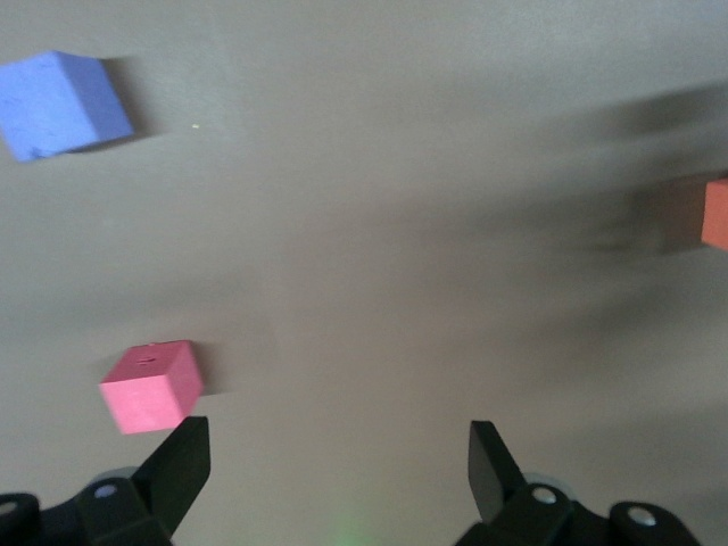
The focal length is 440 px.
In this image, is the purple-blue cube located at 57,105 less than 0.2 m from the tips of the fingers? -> No
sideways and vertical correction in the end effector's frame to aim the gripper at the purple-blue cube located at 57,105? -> 0.203 m left, 0.168 m up
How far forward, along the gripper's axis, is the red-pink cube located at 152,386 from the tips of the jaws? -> ~0.225 m
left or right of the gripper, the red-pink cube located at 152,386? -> Left
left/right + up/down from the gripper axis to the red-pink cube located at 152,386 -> 0.183 m left, 0.055 m down
